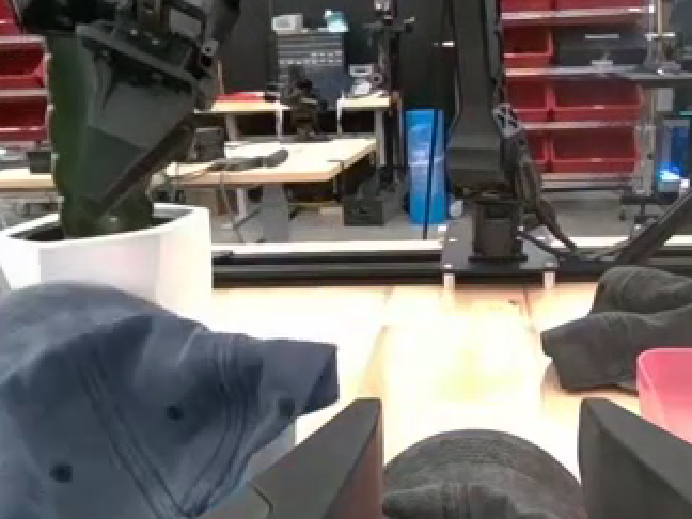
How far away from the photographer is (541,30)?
3.50 metres

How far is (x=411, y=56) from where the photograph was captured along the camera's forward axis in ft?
11.97

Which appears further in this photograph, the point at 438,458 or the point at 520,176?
the point at 520,176

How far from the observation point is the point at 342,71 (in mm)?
3639

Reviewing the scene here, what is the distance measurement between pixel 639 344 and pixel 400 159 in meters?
3.19

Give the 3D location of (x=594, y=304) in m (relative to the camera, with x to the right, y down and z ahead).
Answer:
(0.235, 0.042, 0.631)

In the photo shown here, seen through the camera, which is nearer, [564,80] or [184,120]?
[184,120]

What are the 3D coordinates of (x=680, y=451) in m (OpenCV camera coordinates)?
(0.040, 0.023, 0.078)

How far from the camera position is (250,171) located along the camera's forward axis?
6.473 ft

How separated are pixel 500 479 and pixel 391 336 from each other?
33.7 centimetres

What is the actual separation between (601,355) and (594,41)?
335.4cm

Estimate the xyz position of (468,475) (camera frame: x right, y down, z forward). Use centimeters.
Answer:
(6.0, 10.5, 32.6)

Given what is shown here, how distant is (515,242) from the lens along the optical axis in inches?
29.63

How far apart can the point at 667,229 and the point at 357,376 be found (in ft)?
1.40

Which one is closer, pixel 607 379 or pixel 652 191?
pixel 607 379

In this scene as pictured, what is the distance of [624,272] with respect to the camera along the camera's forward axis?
616mm

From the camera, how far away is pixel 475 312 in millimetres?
691

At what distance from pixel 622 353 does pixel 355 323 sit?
0.27m

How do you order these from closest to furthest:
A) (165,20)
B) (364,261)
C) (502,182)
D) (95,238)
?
1. (165,20)
2. (95,238)
3. (502,182)
4. (364,261)

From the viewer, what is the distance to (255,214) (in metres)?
2.56

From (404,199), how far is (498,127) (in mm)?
2945

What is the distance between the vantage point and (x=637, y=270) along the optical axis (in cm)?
61.1

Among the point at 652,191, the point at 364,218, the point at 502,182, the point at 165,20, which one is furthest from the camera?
the point at 652,191
